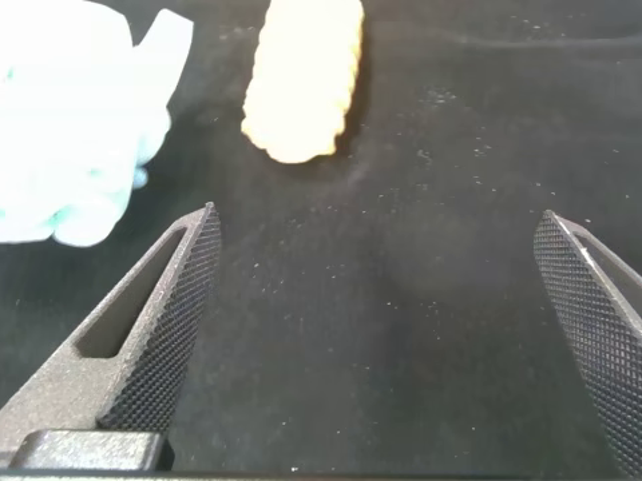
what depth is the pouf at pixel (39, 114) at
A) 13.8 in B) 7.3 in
B
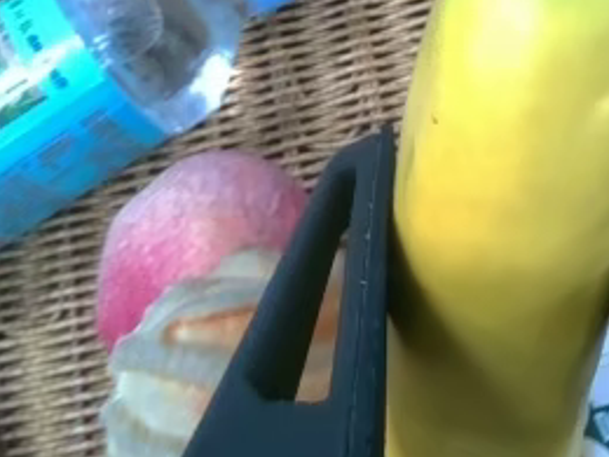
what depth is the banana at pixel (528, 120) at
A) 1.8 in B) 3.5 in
B
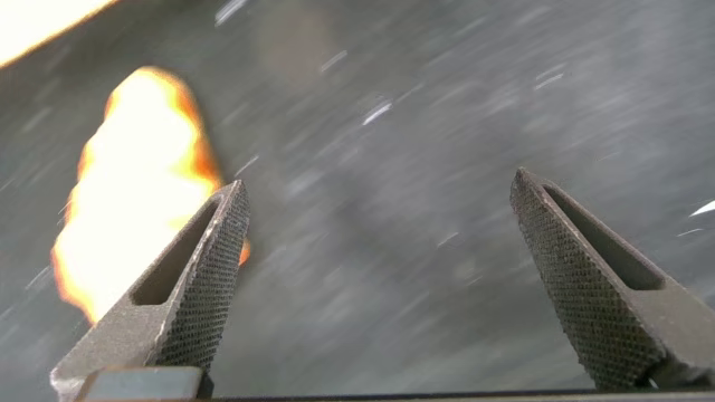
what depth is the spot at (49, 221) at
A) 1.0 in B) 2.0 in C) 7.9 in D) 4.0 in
C
